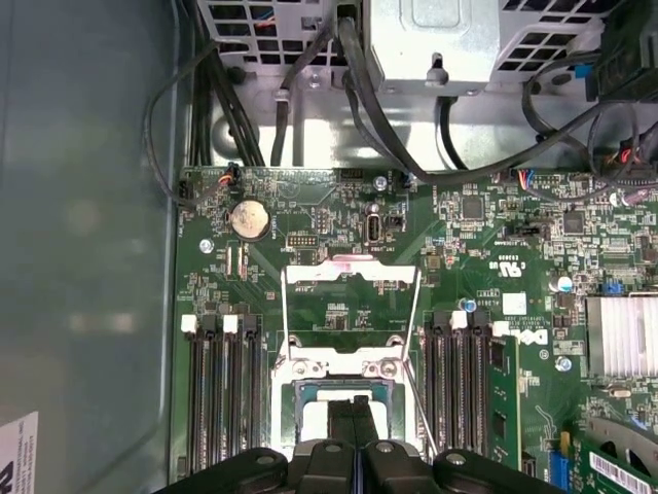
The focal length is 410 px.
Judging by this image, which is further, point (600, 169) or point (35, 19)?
point (600, 169)

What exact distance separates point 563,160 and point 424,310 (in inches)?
5.05

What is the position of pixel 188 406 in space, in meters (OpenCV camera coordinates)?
(-0.071, 0.080, 0.209)

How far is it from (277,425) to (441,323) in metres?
0.100

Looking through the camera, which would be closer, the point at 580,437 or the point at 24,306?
the point at 24,306

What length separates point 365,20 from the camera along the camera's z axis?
0.157 meters

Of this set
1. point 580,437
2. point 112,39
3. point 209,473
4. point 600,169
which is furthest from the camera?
point 600,169

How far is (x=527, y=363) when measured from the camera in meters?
0.221

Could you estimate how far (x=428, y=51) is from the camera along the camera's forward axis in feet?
0.485

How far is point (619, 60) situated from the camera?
17.1cm

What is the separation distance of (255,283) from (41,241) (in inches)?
4.54

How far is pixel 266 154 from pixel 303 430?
155 mm

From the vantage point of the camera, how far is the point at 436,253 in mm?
225

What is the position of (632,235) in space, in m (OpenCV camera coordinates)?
(0.174, -0.009, 0.230)

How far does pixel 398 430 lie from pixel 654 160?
20.9 centimetres

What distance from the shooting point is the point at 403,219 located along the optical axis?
22.4 centimetres

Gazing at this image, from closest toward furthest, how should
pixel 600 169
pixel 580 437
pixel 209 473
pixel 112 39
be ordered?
pixel 209 473 → pixel 112 39 → pixel 580 437 → pixel 600 169

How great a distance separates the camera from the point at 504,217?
0.748 feet

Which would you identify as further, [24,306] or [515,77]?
[515,77]

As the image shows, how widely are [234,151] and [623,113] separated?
0.233 m

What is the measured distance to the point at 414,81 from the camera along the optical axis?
149 mm

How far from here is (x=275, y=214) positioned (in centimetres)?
22.4

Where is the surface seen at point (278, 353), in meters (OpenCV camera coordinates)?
(-0.026, 0.054, 0.217)
